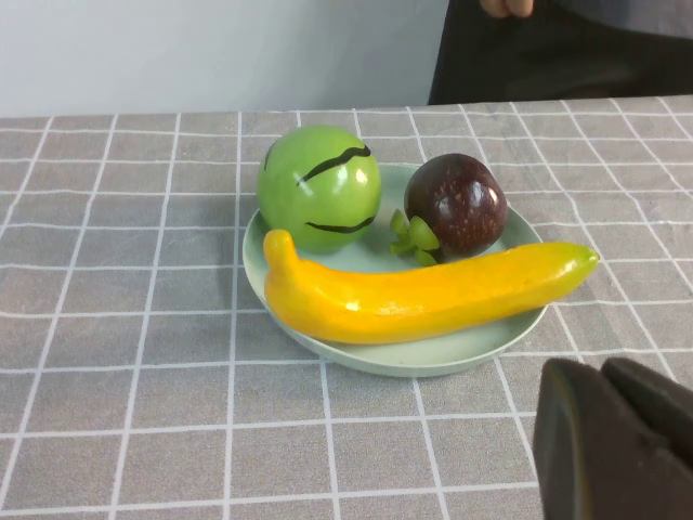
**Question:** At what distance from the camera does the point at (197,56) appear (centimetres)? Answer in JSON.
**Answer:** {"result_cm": 71.5}

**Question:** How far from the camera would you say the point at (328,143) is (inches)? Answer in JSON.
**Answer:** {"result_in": 14.7}

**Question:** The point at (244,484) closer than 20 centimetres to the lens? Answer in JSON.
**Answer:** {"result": false}

